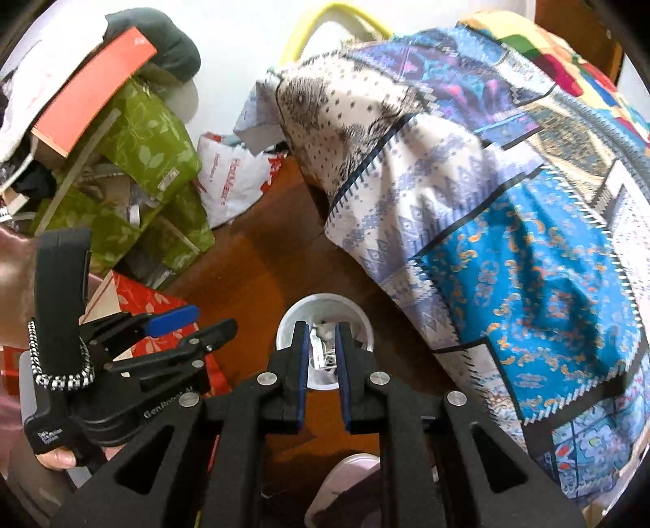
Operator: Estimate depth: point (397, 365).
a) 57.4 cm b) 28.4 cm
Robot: a)
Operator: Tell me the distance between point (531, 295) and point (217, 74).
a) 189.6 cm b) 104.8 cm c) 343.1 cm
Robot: b)
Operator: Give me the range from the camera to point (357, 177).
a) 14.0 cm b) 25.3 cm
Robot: b)
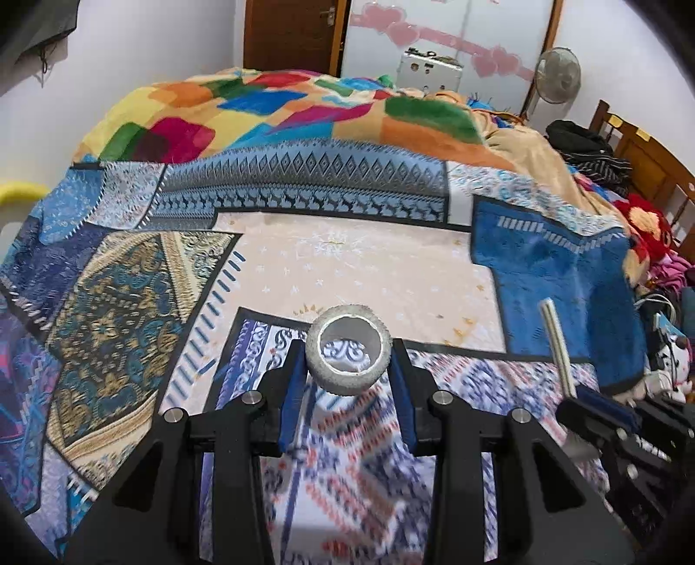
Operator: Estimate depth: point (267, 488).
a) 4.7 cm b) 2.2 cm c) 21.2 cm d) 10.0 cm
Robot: d)
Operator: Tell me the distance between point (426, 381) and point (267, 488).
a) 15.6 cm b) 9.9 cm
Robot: b)
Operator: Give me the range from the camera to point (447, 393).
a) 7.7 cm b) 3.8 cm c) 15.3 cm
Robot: a)
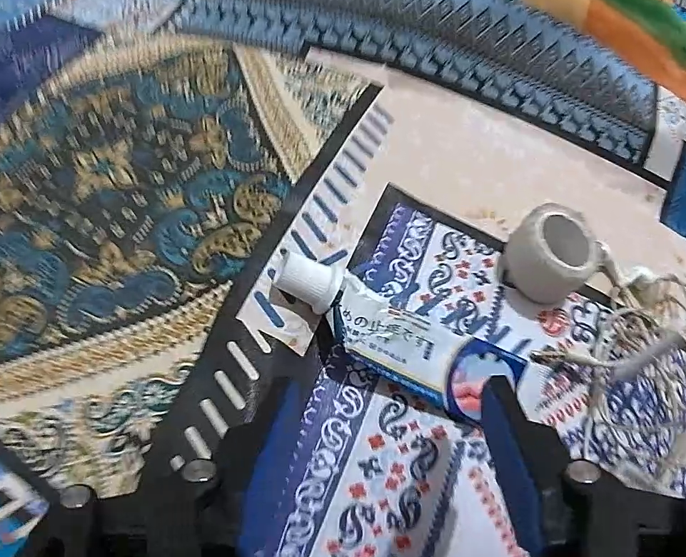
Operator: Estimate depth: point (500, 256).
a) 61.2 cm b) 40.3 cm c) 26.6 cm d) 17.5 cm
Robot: d)
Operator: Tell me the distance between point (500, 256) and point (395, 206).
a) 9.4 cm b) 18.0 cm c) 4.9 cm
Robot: c)
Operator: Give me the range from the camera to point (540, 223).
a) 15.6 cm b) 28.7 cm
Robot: a)
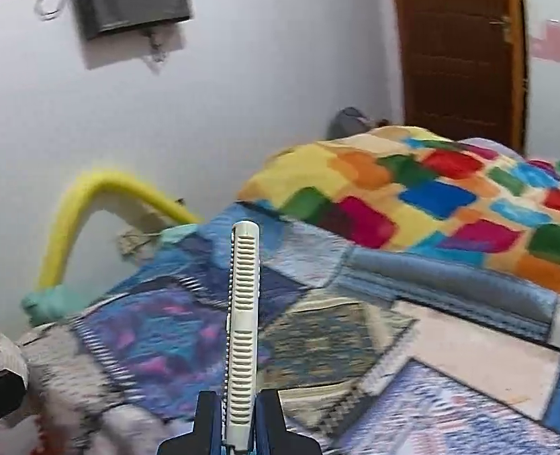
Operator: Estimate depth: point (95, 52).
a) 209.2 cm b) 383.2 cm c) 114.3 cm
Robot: c)
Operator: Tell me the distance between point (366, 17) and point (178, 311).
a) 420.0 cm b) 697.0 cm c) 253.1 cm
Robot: c)
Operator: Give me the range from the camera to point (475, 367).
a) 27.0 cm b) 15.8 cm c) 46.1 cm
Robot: c)
